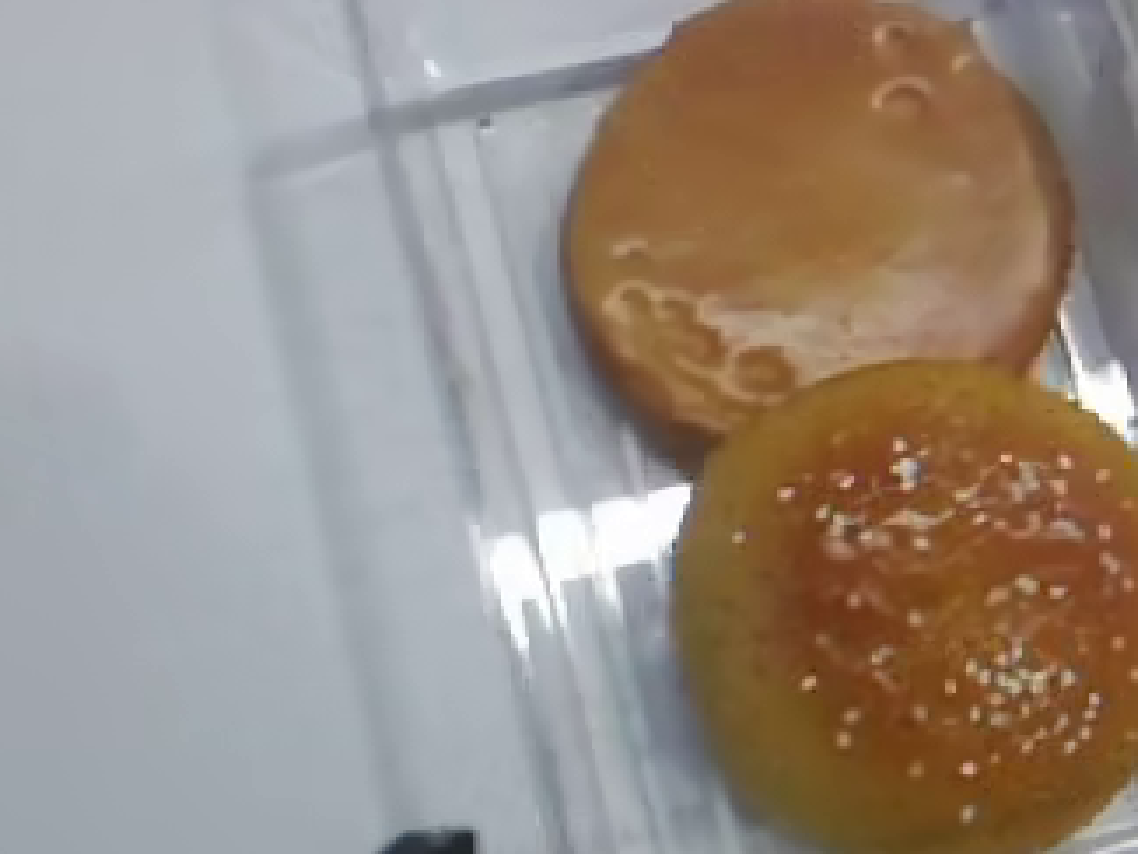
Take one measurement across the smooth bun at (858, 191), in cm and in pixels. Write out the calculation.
Physical size ≈ 9.4 cm
Edge pixels: (564, 265), (1049, 144)
Size in pixels = √((1049 - 564)² + (265 - 144)²) = 500 px
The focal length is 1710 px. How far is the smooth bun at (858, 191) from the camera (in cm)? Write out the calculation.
Depth = focal length × physical size / size in pixels = 1710 × 9.4 / 500 = 32.1 cm
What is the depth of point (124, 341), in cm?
33.2
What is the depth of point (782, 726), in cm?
28.6
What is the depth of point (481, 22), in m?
0.346
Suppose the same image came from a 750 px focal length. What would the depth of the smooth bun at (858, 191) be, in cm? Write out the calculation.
Depth = focal length × physical size / size in pixels = 750 × 9.4 / 500 = 14.1 cm
